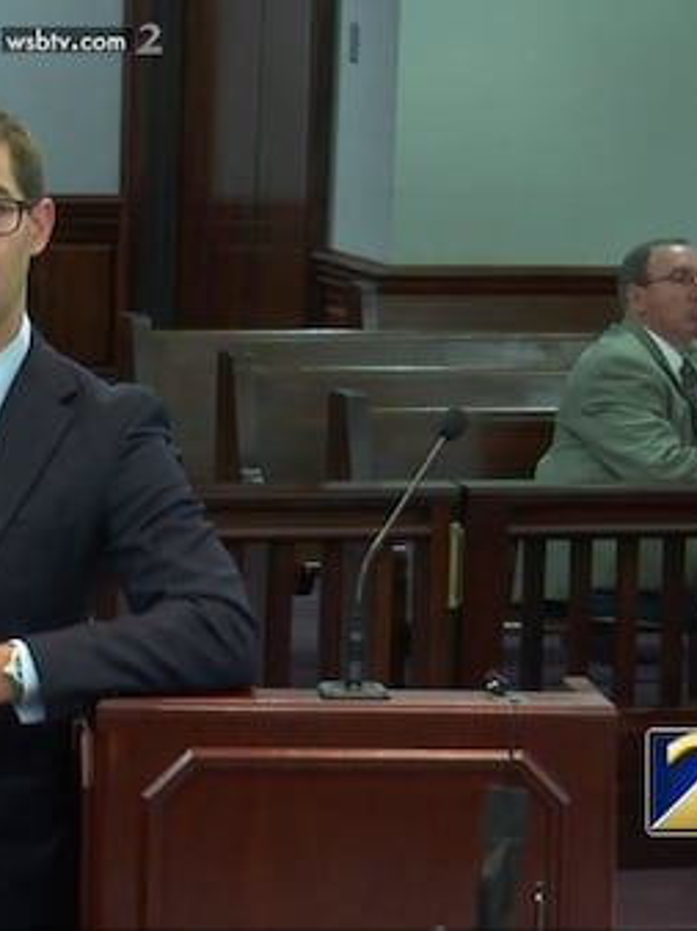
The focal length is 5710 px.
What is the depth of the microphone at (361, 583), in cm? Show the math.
Opposite edges: (447, 410), (349, 699)
Physical span parallel to the image plane: about 27.7 cm
Span in pixels = sqrt((447 - 349)^2 + (699 - 410)^2) = 305 px
Depth = focal length * physical span / span in pixels = 5710 * 27.7 / 305 = 518.6 cm
